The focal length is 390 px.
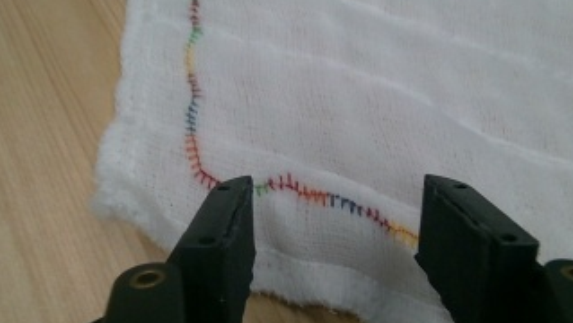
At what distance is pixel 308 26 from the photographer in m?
0.159

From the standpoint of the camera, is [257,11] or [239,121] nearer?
[239,121]

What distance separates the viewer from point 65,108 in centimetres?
13.7

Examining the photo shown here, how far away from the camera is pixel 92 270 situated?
4.41 inches

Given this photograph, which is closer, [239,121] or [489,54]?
[239,121]

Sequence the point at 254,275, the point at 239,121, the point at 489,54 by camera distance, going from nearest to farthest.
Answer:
1. the point at 254,275
2. the point at 239,121
3. the point at 489,54

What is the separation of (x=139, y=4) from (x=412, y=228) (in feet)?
0.445

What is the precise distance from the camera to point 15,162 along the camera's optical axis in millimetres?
127

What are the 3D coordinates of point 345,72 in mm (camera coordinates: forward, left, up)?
(149, -23, 34)

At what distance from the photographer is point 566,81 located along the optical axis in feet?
0.510

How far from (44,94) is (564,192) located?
180mm

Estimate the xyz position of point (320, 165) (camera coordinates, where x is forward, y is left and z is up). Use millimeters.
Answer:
(131, -12, -2)

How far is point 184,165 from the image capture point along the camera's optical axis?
0.112m

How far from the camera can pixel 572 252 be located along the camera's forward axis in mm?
109

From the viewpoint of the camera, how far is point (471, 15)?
16.8cm

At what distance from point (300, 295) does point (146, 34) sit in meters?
0.113

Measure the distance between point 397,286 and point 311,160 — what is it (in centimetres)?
4.8

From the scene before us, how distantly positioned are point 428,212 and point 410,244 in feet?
0.081

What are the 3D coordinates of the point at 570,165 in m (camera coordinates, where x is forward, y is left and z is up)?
(0.134, -0.102, -0.002)

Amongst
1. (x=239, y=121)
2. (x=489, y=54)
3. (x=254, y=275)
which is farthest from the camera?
(x=489, y=54)

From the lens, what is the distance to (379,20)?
0.164 meters

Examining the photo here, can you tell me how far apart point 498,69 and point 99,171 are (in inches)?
6.09

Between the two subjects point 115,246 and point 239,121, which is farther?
point 239,121
